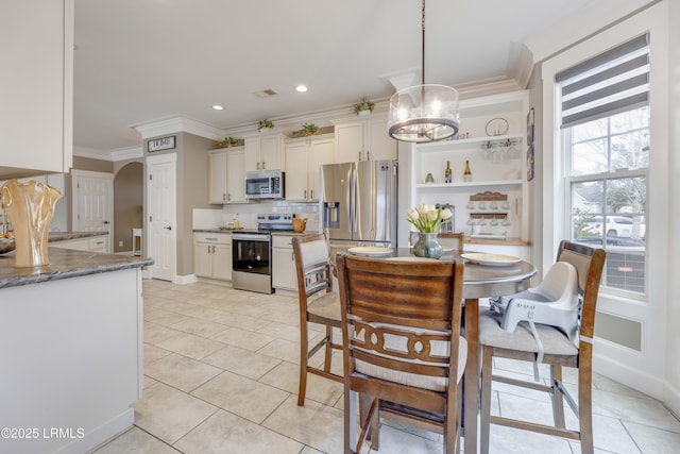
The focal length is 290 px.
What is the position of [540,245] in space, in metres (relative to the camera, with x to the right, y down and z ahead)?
(1.74, 0.16, 2.52)

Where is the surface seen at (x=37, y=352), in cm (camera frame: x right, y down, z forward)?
(-124, 52, 119)

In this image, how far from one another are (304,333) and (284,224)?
3106 millimetres

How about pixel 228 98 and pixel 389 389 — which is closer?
pixel 389 389

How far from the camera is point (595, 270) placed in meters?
1.10

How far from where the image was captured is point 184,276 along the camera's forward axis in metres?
4.66

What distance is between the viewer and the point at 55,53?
1356 millimetres

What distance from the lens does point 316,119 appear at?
170 inches

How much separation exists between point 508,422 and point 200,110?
4.78 m

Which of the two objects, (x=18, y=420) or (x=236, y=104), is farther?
(x=236, y=104)

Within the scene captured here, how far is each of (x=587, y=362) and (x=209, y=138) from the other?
5458 mm

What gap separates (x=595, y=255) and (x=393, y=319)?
0.85 meters

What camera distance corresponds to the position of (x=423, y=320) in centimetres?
94

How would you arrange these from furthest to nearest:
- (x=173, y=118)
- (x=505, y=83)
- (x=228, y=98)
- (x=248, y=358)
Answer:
(x=173, y=118) → (x=228, y=98) → (x=505, y=83) → (x=248, y=358)

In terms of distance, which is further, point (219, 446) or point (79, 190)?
point (79, 190)

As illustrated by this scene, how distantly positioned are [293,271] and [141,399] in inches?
90.8

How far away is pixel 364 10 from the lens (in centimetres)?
218

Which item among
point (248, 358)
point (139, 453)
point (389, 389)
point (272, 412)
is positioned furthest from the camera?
point (248, 358)

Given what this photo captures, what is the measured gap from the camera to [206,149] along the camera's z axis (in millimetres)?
5008

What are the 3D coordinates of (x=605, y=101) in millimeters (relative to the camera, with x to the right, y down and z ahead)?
(1875, -887, 2053)

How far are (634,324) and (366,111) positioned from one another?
317 centimetres

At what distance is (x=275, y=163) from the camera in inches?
174

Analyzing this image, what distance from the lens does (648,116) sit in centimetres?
182
